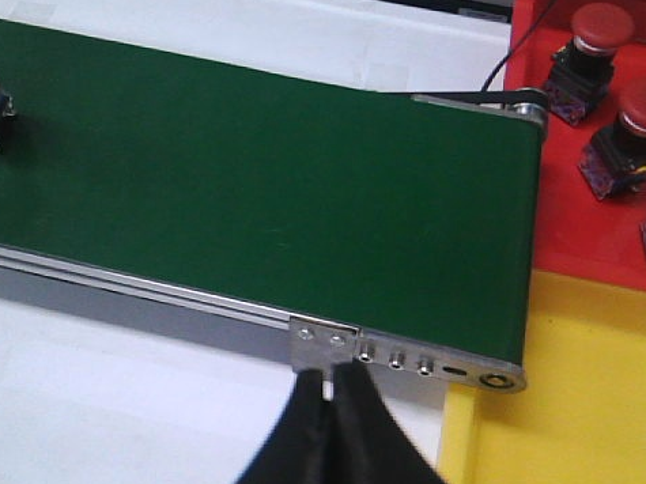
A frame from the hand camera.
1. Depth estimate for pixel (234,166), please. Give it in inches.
Around 14.2 in.
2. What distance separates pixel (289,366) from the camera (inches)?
Pixel (289,366) sits about 14.9 in away.
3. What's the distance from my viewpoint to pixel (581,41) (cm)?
About 42.0 cm.
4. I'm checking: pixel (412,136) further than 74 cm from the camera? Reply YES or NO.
NO.
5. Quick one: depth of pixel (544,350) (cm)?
Estimated at 38.3 cm.
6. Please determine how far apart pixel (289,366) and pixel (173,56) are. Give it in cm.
The distance is about 19.5 cm.
